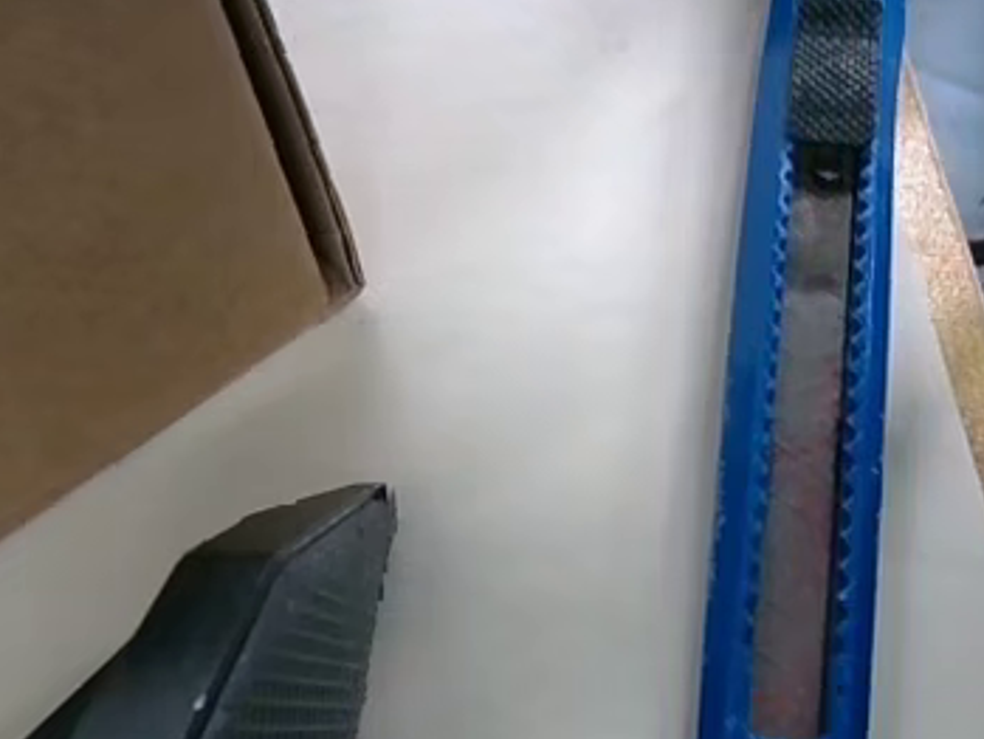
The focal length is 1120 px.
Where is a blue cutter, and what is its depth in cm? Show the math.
Position in the image: (790, 599)
Edge pixels: (729, 374), (884, 384)
Size in the image = sqrt((884 - 729)^2 + (384 - 374)^2) = 155 px
Actual size ≈ 1.5 cm
Distance = focal length * actual size / size in the image = 1120 * 1.5 / 155 = 10.8 cm
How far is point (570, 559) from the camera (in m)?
0.105
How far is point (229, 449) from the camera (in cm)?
10.7
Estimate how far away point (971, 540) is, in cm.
10.7
